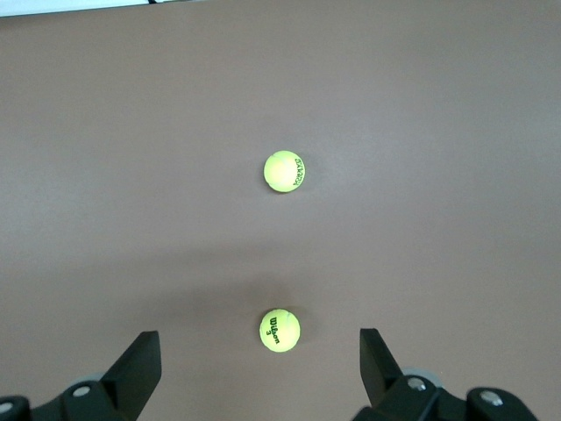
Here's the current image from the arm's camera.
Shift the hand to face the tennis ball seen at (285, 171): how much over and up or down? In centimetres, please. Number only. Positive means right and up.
[1.9, 8.0]
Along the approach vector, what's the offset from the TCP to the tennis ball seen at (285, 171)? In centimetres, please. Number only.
38.1
